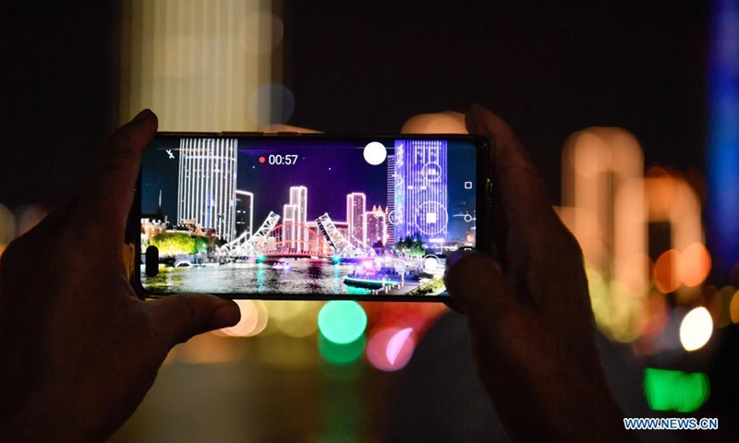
Query: width check, the smartphone vs 0.1 m: is it wider
Result: No
Query: How long is it, the smartphone? (Unit: m) Leave out the unit.
Result: 0.159
